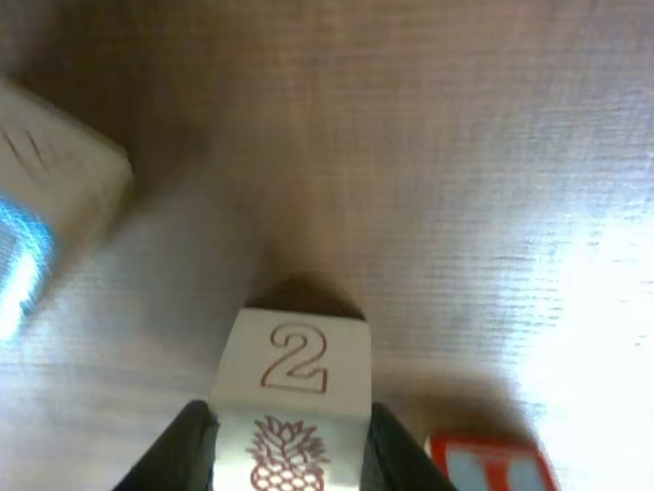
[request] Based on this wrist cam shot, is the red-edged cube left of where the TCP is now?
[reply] no
